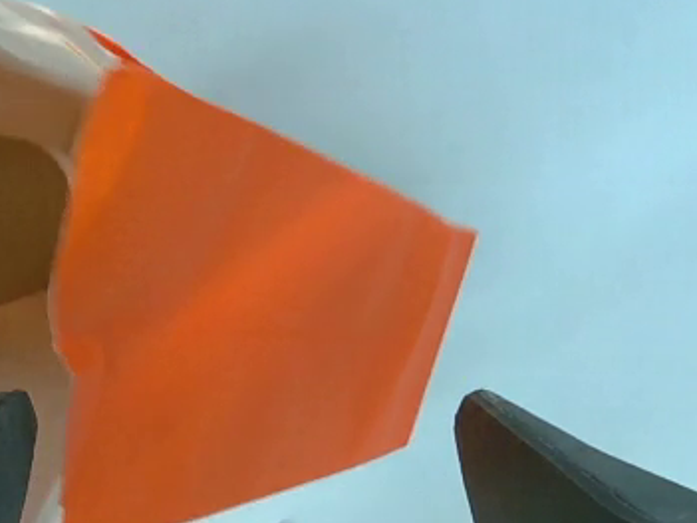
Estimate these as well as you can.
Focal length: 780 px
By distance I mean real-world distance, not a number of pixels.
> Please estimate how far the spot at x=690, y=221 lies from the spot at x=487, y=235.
Estimated: 0.139m.
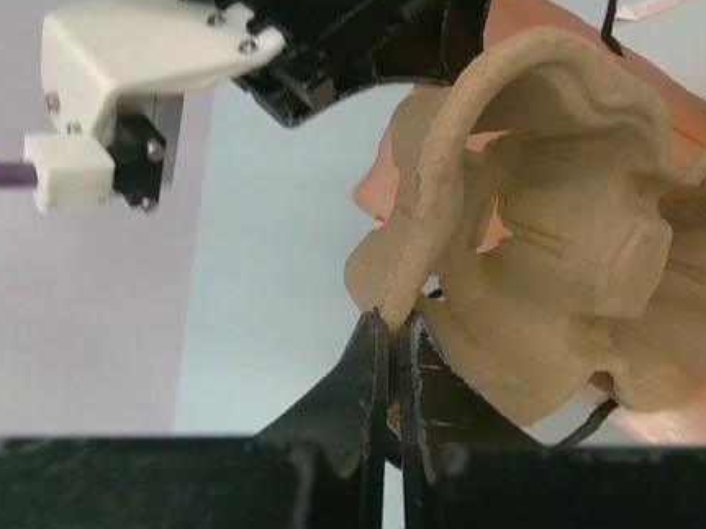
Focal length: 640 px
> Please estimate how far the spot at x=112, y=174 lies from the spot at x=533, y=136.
Estimated: 0.127m.
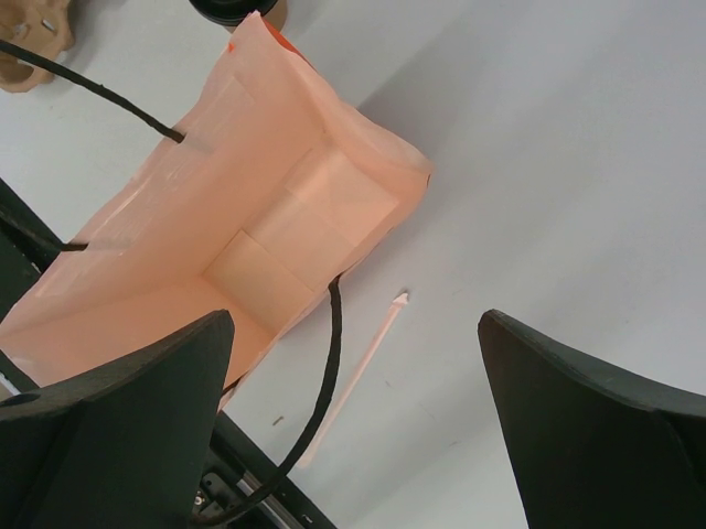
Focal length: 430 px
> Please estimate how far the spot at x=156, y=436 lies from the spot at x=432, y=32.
Estimated: 0.463m.
